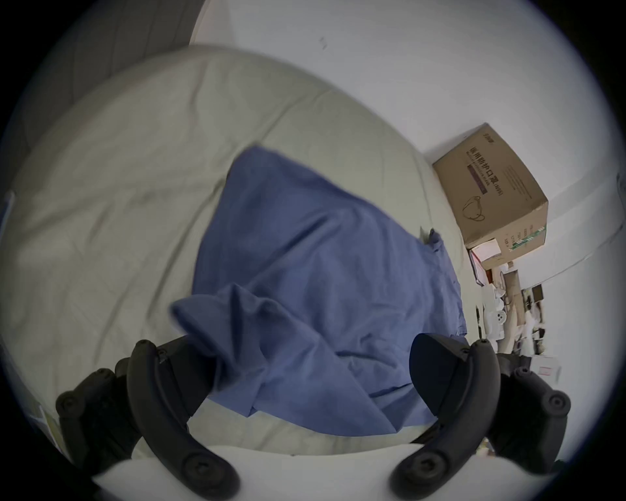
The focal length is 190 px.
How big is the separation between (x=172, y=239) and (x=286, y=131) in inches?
10.84

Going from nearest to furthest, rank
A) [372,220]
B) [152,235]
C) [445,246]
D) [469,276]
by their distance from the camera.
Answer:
[152,235] → [372,220] → [445,246] → [469,276]

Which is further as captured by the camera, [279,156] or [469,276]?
[469,276]

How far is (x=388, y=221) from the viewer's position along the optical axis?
12.65 inches

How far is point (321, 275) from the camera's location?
0.690ft

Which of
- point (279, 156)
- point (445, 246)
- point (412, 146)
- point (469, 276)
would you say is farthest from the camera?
point (412, 146)

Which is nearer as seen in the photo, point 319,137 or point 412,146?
point 319,137

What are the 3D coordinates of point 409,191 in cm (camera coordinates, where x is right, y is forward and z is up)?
(28.1, 47.9, 17.5)

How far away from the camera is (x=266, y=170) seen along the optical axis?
23.1 centimetres

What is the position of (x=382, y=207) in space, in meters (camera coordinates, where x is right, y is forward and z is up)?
(0.143, 0.358, 0.090)

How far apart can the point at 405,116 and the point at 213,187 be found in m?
1.019

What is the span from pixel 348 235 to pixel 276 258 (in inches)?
4.46

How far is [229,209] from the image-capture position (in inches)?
7.57

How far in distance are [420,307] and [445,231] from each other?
427mm

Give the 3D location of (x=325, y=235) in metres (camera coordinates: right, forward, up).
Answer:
(0.015, 0.230, 0.020)

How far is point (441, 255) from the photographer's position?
40.5 cm

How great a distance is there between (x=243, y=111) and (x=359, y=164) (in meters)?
0.269

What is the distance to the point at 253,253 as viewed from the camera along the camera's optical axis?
0.186 metres

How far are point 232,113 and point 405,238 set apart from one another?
0.400 m

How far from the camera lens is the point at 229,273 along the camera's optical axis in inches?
6.58

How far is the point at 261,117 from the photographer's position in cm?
28.2

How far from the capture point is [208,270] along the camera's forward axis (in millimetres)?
160
